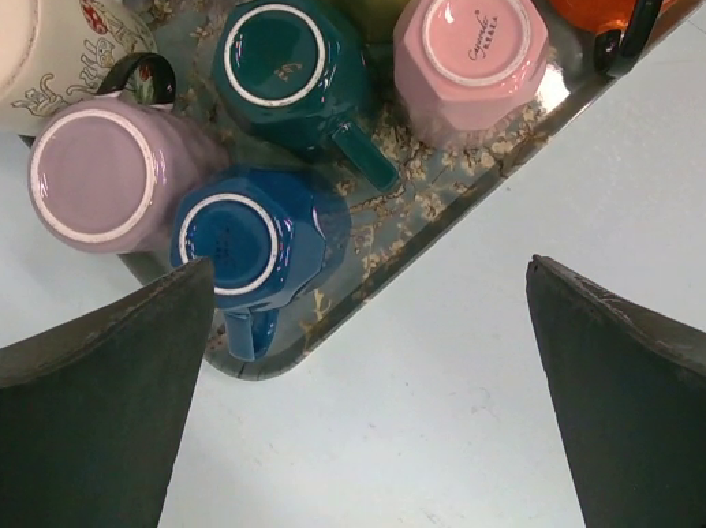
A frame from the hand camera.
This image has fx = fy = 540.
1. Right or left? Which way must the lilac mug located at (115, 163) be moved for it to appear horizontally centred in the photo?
right
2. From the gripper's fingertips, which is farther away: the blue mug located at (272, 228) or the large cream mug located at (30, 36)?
the large cream mug
